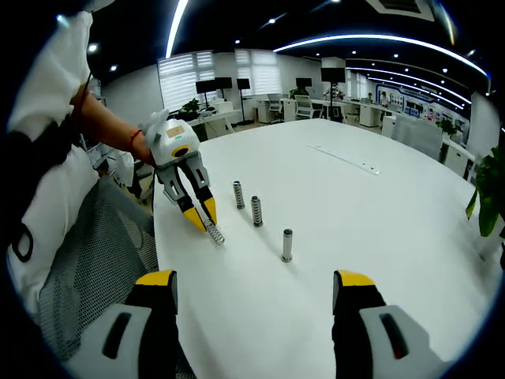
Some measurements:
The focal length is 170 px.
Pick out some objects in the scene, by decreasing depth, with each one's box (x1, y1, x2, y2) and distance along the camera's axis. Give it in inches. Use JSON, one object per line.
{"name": "black monitor", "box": [296, 78, 312, 88], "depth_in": 182.6}
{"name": "white window blind", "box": [235, 50, 282, 95], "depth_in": 164.6}
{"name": "black monitor", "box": [237, 78, 250, 90], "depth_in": 161.1}
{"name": "black monitor", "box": [215, 77, 232, 89], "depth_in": 148.6}
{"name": "green potted plant", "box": [290, 88, 309, 99], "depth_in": 141.3}
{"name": "black monitor", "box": [196, 80, 216, 94], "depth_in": 140.3}
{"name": "gray mesh chair", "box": [294, 95, 322, 118], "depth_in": 130.2}
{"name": "white window blind", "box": [158, 51, 216, 111], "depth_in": 128.3}
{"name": "white office desk", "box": [188, 110, 241, 137], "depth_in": 114.4}
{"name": "green potted plant", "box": [179, 99, 199, 121], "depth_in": 104.5}
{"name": "black monitor", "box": [321, 68, 346, 83], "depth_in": 100.7}
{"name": "white ruler", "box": [307, 144, 380, 175], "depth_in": 16.9}
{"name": "metal pin", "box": [281, 229, 293, 263], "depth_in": 8.8}

